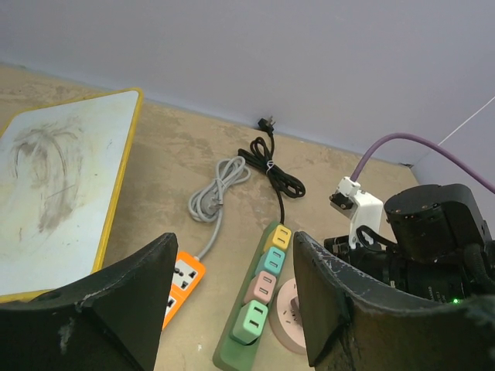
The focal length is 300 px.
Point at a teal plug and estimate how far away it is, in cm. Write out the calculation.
Position in the image: (271, 263)
Edge pixels: (260, 259), (281, 266)
Apparent size = sqrt((281 - 260)^2 + (266 - 259)^2) = 22 px
True size: about 3.2 cm
Distance from the camera = focal length * true size / apparent size = 300 * 3.2 / 22 = 43.6 cm
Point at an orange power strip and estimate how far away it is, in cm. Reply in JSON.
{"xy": [189, 270], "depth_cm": 41.8}
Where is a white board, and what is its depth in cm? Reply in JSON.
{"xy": [63, 152], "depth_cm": 37.8}
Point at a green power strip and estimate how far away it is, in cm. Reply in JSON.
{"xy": [233, 355], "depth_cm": 37.5}
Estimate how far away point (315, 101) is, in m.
0.740
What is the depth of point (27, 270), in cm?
28.1
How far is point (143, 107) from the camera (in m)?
0.623
